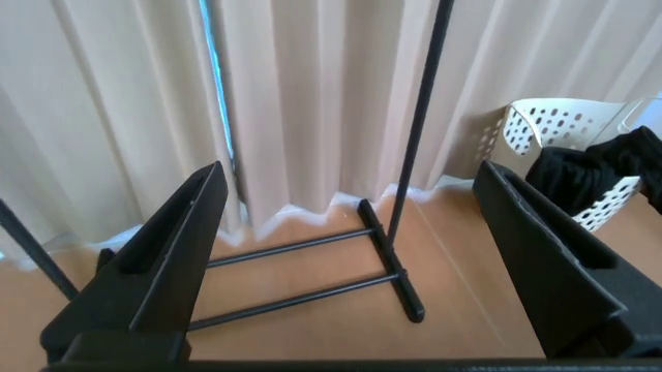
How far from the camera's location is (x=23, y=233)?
59.8 cm

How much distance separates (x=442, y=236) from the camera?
1059 mm

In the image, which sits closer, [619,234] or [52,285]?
[52,285]

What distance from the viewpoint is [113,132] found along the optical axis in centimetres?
71.2

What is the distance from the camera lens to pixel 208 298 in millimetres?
885

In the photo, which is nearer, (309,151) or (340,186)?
(309,151)

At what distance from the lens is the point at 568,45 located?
926mm

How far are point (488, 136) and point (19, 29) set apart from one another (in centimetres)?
116.5

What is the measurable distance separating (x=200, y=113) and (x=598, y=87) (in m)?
1.178

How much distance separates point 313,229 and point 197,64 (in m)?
0.590

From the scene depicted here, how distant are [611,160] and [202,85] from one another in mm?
990

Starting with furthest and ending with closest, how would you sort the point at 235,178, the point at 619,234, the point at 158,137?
the point at 619,234 → the point at 235,178 → the point at 158,137

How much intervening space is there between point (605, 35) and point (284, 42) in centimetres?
88.5

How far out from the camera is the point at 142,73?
69.7cm

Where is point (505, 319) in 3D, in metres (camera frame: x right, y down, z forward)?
(0.454, 0.345, 0.858)

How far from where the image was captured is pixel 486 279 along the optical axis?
94.6cm

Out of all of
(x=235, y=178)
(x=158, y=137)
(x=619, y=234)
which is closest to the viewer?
(x=158, y=137)

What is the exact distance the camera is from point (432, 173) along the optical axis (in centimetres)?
111.4

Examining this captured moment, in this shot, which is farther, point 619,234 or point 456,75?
point 619,234

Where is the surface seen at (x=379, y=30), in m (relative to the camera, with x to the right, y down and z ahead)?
(0.115, -0.344, 0.754)

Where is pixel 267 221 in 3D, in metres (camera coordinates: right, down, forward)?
(-0.185, 0.113, 1.053)

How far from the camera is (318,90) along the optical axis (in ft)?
2.583

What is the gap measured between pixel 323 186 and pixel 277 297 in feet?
1.100
